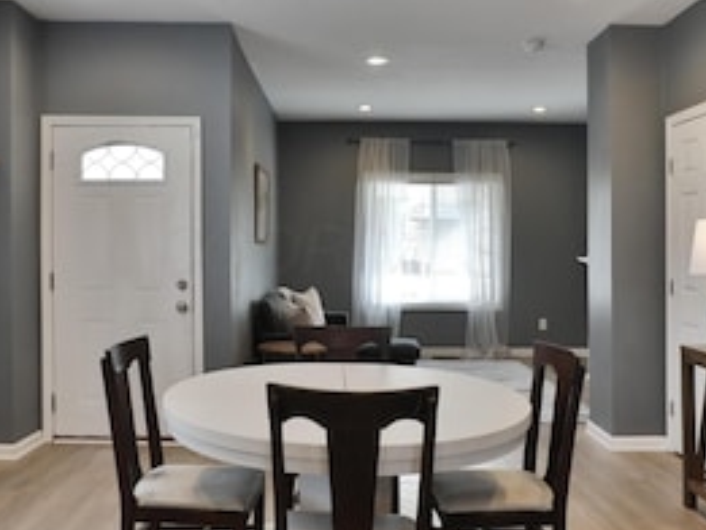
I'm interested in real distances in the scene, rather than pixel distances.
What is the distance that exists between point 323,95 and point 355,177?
1.60m

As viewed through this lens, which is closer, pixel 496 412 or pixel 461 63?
pixel 496 412

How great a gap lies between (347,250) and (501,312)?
72.5 inches

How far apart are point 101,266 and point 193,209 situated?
26.1 inches

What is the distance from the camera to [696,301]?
4285mm

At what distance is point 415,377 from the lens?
9.33 feet

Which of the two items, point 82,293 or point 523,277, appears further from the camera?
point 523,277

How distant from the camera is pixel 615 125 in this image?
469cm

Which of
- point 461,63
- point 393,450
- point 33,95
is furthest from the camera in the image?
point 461,63

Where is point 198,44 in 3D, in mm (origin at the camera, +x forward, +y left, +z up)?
(4592, 961, 1366)

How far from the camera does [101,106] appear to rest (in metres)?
4.57

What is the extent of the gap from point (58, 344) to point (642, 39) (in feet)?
13.3

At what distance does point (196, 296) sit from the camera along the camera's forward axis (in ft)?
15.2

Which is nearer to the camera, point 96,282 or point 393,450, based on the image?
point 393,450

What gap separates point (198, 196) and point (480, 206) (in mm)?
4444

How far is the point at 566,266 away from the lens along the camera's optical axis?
857 centimetres

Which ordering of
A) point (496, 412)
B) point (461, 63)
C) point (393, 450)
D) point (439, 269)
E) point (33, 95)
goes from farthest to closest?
point (439, 269), point (461, 63), point (33, 95), point (496, 412), point (393, 450)

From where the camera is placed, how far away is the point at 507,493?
2.41m

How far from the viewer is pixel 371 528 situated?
188cm

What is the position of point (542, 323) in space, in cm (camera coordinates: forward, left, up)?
(855, -211, -65)

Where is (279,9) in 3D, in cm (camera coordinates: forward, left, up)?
(429, 43, 148)

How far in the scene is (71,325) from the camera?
457 centimetres

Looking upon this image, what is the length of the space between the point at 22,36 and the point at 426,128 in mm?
4949
